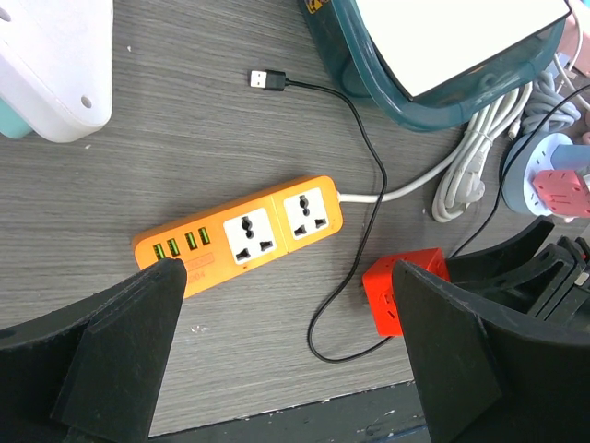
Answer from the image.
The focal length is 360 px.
Trading the positions of the round blue socket at pixel (544, 167) and the orange power strip at pixel (241, 231), which of them, the orange power strip at pixel (241, 231) or the round blue socket at pixel (544, 167), moves to the right? -> The orange power strip.
If I put my fingers on the left side of the USB plug at pixel (266, 81), from the camera's view, are they between the USB plug at pixel (266, 81) and the round blue socket at pixel (544, 167)? -> No.
A laser rangefinder at the camera fires one pulse that strikes both the round blue socket at pixel (544, 167) and the orange power strip at pixel (241, 231). Does the reflection off the round blue socket at pixel (544, 167) come back later? -> Yes.
Starting at the camera, which would the arm touch after the longer straight move, the USB plug at pixel (266, 81) or the round blue socket at pixel (544, 167)? -> The round blue socket.
